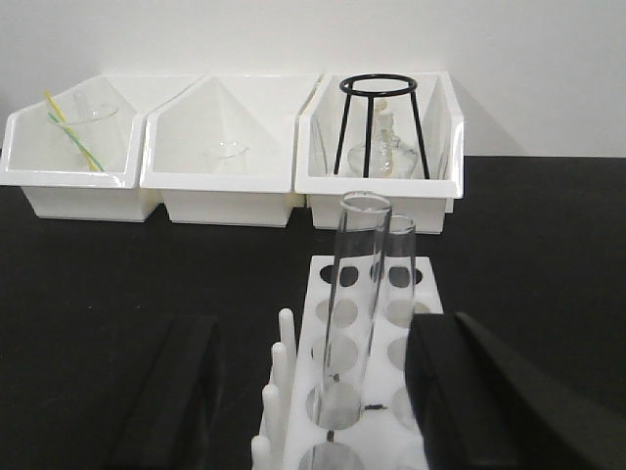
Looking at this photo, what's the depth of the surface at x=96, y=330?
I'd say 38.0 cm.
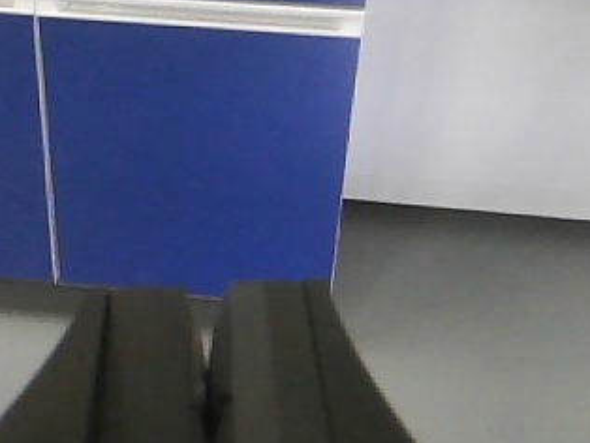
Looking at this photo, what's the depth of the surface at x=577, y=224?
I'd say 163.9 cm.
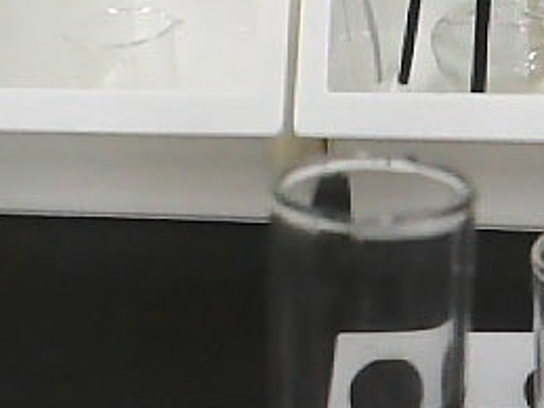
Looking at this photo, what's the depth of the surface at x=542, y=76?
I'd say 43.4 cm.
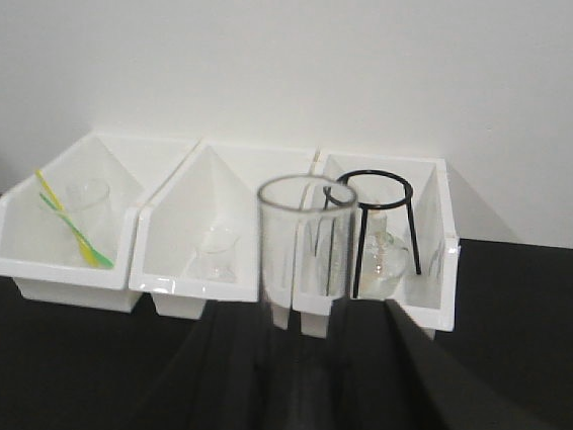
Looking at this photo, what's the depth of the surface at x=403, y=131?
I'd say 60.5 cm.
